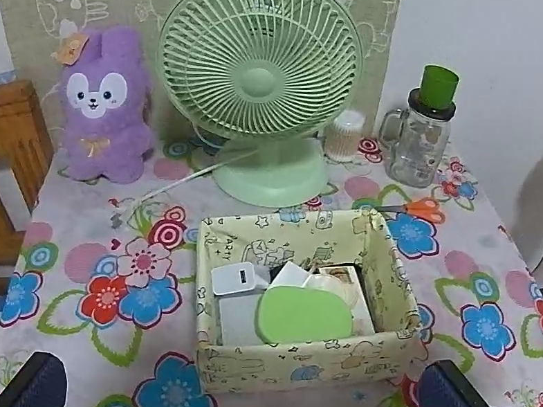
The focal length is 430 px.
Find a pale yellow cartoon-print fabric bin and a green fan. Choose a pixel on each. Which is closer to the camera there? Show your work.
Pale yellow cartoon-print fabric bin: at (321, 237), depth ~ 45.6 cm
Green fan: at (260, 52), depth ~ 38.1 cm
Depths: 38.1 < 45.6
Closer to the camera: green fan
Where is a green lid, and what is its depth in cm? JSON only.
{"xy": [436, 90], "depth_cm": 51.4}
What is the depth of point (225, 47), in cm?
38.1
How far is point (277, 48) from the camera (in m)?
0.375
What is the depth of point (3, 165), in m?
0.680
